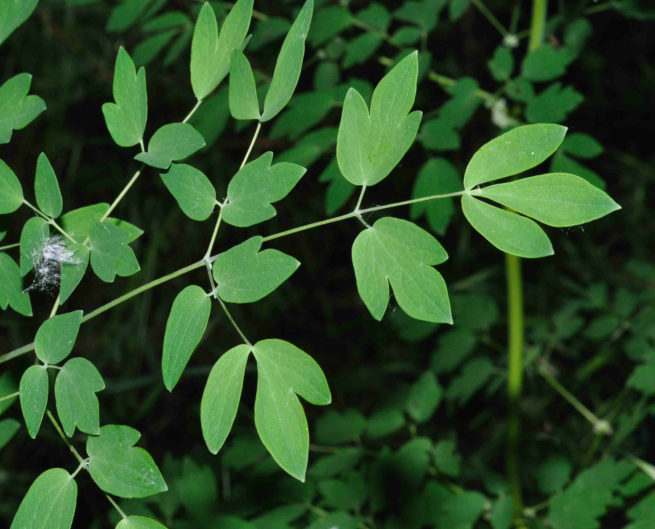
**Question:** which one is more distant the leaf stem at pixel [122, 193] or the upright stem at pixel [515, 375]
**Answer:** It would be the upright stem.

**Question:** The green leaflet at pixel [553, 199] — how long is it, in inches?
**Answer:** 1.2 inches.

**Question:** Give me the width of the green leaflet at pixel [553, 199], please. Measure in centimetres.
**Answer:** The green leaflet at pixel [553, 199]: about 1.1 centimetres.

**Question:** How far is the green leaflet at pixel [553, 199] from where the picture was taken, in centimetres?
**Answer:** It's 20.4 centimetres away.

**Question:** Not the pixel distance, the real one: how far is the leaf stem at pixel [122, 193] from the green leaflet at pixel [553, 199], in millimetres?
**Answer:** approx 100 millimetres

